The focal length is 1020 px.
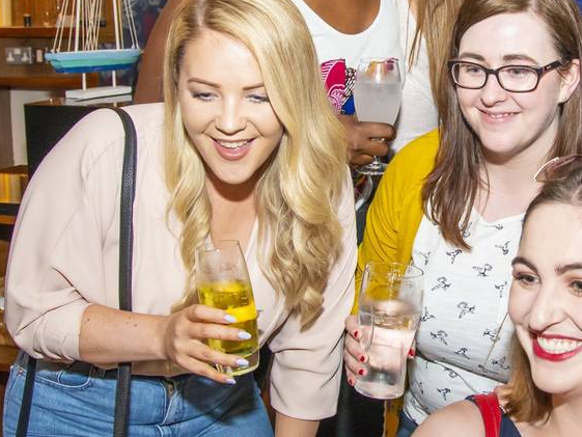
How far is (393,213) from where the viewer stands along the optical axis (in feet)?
6.87

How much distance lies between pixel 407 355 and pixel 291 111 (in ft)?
1.58

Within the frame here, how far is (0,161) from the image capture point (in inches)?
245

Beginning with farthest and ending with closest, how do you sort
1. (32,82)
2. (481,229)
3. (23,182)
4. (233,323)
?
1. (32,82)
2. (23,182)
3. (481,229)
4. (233,323)

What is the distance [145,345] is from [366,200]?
0.87 metres

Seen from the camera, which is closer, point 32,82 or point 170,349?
point 170,349

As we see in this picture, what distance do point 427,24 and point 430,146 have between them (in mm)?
542

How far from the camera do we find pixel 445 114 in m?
2.03

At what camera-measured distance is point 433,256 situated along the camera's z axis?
198 cm

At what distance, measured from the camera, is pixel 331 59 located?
2394mm

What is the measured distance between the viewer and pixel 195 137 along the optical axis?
73.9 inches

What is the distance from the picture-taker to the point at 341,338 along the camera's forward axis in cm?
211

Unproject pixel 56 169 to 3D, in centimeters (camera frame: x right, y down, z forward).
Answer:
(-41, -9, 190)

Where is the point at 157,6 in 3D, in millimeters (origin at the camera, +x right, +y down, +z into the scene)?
(-786, -1264, 6161)

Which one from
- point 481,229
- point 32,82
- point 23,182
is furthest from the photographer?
point 32,82

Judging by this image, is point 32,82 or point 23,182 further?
point 32,82

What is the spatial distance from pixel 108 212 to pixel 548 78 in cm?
84

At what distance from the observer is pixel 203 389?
6.91ft

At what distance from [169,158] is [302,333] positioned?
1.50 ft

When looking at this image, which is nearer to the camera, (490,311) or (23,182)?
(490,311)

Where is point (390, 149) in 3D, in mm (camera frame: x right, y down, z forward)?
(249, -171, 2535)

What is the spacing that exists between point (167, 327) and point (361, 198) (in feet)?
2.83

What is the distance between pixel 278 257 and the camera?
1.97 m
